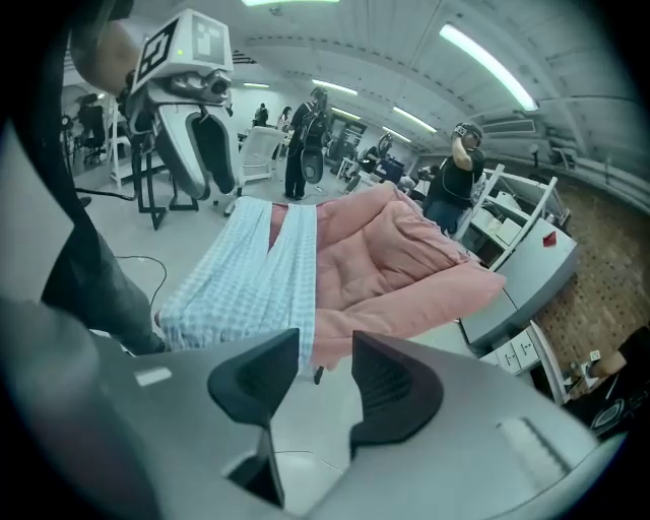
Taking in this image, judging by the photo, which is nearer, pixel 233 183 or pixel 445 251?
pixel 233 183

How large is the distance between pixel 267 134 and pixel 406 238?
137.6 centimetres

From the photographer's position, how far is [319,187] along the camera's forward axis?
10.758 feet

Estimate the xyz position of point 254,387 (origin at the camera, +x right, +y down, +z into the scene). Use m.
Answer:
(-0.042, 0.075, 0.064)

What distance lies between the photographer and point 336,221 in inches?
26.00

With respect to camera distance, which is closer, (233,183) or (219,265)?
(233,183)

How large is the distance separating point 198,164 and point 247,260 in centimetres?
35.0

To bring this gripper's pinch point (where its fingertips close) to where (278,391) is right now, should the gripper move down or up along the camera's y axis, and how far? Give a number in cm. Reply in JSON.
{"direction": "down", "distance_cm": 4.3}

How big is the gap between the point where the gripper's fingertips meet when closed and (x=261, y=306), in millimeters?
246

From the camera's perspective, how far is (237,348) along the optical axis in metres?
0.069

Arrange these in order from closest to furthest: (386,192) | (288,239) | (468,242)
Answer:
(288,239) < (386,192) < (468,242)

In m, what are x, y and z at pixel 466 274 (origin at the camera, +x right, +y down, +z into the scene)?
(0.289, 0.043, 0.256)

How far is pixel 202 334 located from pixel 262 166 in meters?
1.634

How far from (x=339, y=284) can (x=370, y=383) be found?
472mm

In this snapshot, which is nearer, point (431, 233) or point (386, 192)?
point (431, 233)

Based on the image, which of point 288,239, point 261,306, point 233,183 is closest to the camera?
point 233,183

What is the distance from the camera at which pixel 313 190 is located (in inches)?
117.58

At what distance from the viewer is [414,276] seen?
0.381 metres

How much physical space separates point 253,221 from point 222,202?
1453 mm

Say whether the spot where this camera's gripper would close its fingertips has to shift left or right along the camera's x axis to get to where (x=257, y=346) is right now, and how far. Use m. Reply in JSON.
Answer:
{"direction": "left", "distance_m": 0.034}

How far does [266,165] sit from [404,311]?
1759 millimetres

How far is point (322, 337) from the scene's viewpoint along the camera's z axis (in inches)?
9.85

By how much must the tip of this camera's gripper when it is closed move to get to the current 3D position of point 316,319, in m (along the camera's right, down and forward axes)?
(-0.020, 0.081, 0.191)

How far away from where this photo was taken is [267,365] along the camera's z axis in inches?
2.95

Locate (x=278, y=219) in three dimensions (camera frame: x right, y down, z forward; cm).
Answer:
(-21.3, -14.4, 61.5)

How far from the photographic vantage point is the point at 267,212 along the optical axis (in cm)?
58.8

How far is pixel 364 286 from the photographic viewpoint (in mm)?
456
